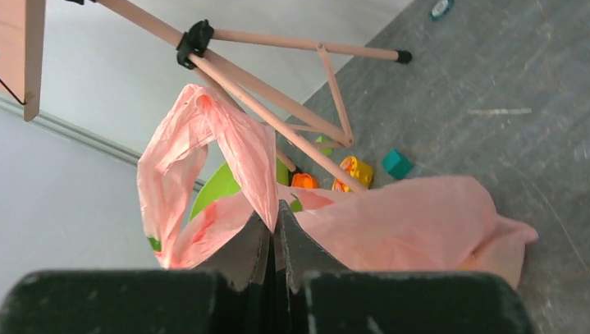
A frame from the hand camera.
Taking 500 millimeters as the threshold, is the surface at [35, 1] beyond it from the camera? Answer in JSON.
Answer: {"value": false}
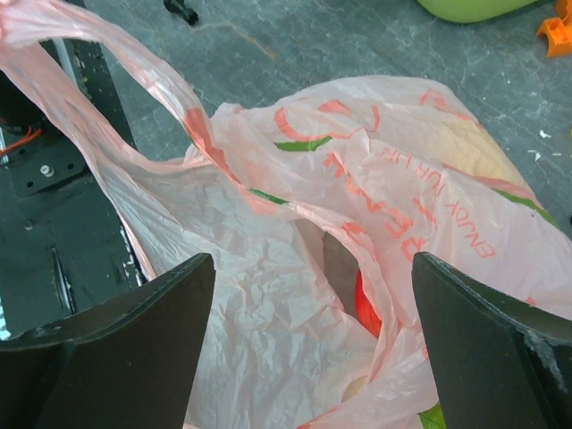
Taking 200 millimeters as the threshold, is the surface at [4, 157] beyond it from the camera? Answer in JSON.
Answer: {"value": true}
